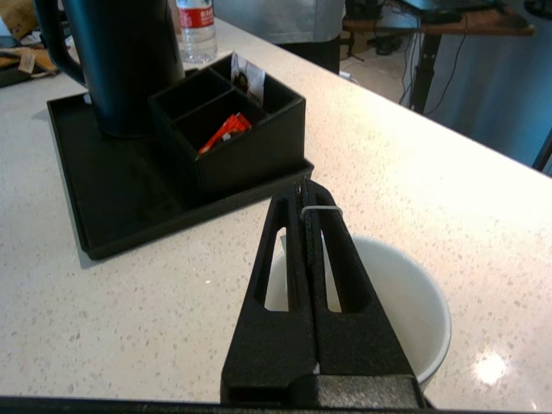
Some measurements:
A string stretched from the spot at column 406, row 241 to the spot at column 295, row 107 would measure 0.165 metres.
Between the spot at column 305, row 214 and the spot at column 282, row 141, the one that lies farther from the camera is the spot at column 282, row 141.
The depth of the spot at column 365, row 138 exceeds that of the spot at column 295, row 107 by 0.123 metres.
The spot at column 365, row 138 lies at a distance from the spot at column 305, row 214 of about 0.403 metres.
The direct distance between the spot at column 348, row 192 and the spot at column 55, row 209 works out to 0.316 metres.
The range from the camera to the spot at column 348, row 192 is 0.403 metres.
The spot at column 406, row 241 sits 0.345 metres from the camera.
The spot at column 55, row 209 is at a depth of 0.398 metres.
